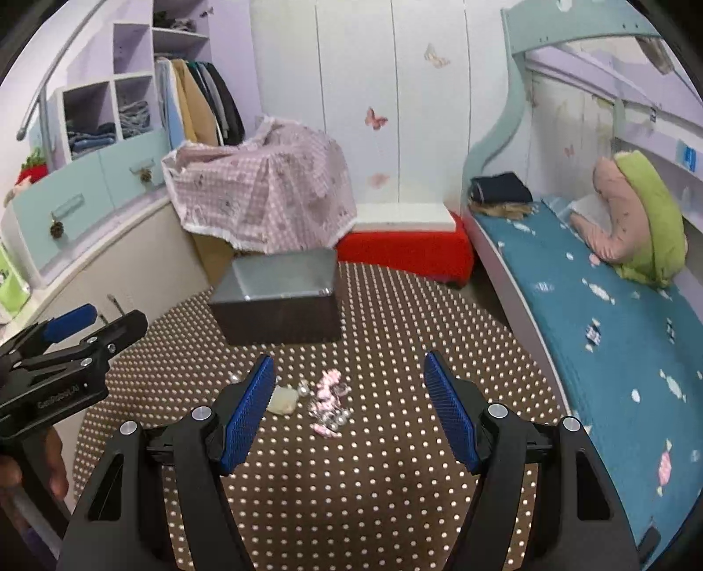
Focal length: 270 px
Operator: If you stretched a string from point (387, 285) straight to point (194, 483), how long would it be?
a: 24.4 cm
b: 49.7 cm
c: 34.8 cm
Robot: c
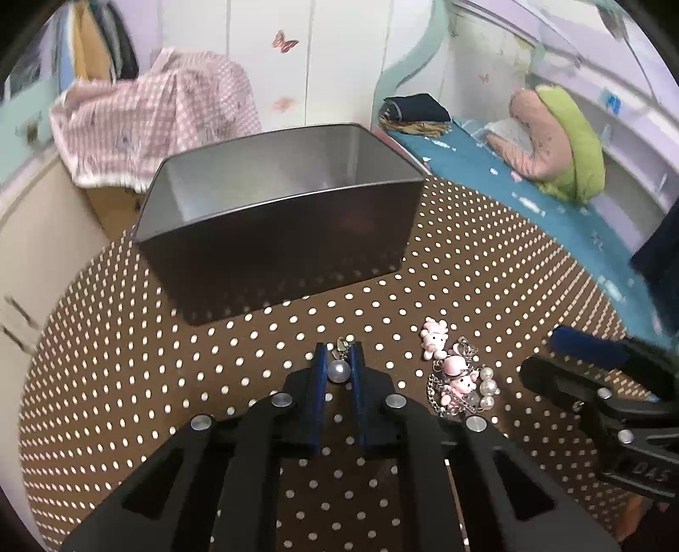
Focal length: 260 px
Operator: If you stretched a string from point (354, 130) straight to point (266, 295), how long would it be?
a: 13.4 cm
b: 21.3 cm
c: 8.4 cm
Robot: a
